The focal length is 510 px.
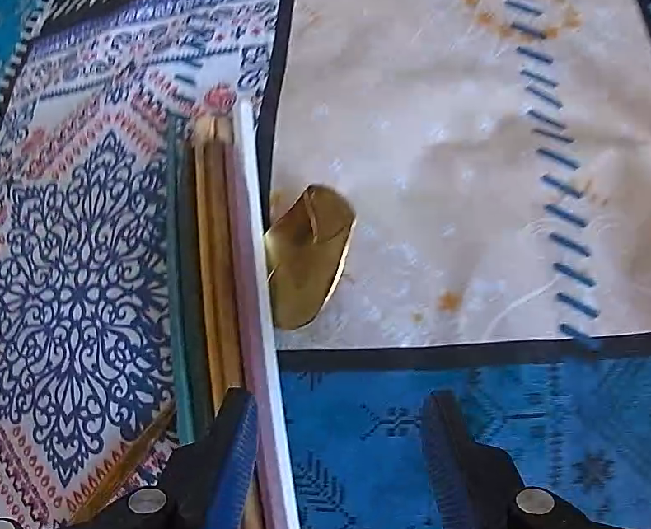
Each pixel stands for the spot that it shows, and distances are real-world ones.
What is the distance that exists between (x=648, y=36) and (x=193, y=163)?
196 mm

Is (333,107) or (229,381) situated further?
(333,107)

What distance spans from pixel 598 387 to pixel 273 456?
10.0cm

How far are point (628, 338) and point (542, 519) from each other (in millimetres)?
92

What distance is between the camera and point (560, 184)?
0.514 ft

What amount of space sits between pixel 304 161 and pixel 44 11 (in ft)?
0.777

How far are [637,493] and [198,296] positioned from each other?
153 mm

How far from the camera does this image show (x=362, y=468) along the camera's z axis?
14.4 cm

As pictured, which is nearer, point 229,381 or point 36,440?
point 229,381

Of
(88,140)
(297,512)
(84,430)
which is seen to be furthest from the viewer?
(88,140)

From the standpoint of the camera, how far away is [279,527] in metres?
0.133

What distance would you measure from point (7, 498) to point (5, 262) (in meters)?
0.106

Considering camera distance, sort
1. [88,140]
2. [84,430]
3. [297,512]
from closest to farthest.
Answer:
[297,512] → [84,430] → [88,140]

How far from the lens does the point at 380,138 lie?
0.176 metres

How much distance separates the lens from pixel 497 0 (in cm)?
17.5

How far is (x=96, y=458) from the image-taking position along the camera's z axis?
0.533 feet

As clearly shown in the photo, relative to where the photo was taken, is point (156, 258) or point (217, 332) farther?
point (156, 258)

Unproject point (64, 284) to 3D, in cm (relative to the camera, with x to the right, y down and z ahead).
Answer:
(-10.7, 0.8, 18.9)

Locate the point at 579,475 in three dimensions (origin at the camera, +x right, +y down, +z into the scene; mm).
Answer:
(75, 62, 128)

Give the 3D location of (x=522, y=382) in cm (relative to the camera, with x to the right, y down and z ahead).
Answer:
(5.9, 3.5, 14.1)

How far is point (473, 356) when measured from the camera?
14.7 centimetres

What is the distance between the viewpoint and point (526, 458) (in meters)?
0.134

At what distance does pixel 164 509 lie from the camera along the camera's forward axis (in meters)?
0.075
